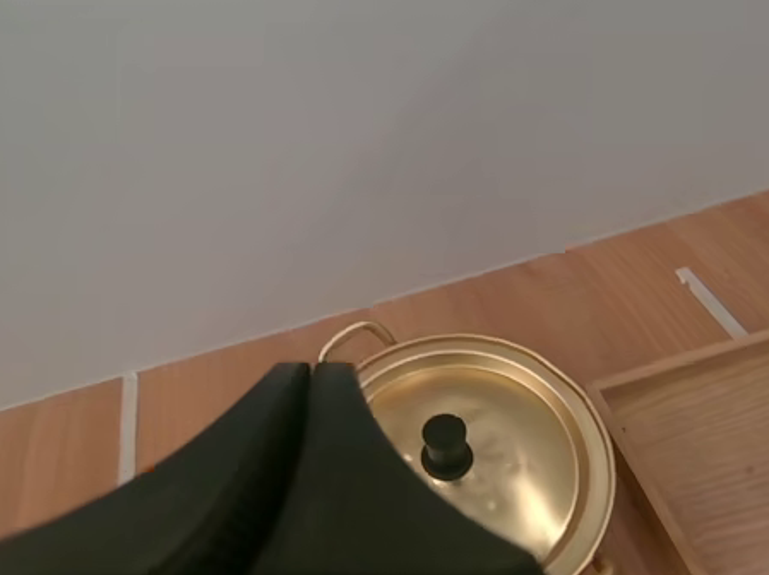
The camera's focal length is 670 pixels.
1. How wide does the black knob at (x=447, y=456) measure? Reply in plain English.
The breadth of the black knob at (x=447, y=456) is about 0.024 meters.
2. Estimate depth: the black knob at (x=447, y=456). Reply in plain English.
The black knob at (x=447, y=456) has a depth from the camera of 0.341 meters.
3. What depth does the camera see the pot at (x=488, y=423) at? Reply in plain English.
The distance from the camera to the pot at (x=488, y=423) is 0.375 meters.
